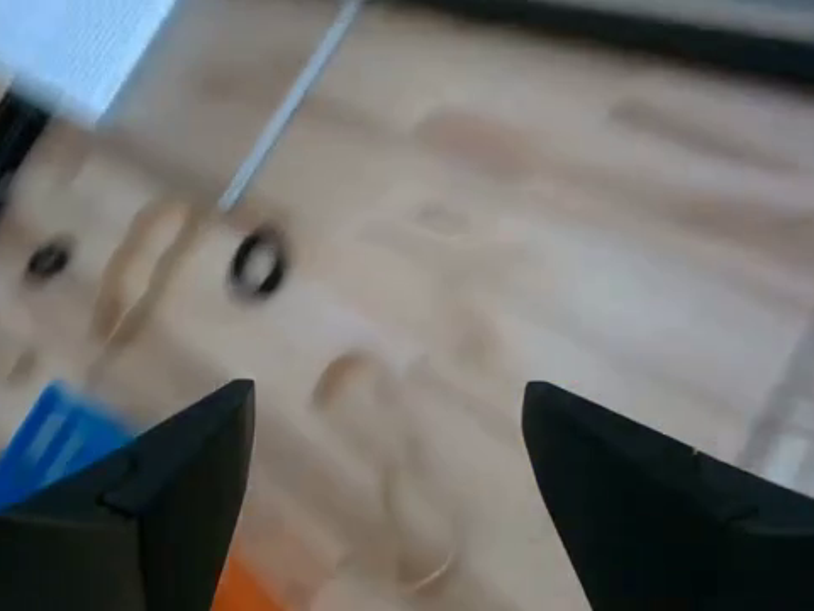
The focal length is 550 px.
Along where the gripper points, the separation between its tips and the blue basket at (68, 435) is 0.272m.
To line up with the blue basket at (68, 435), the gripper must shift left.
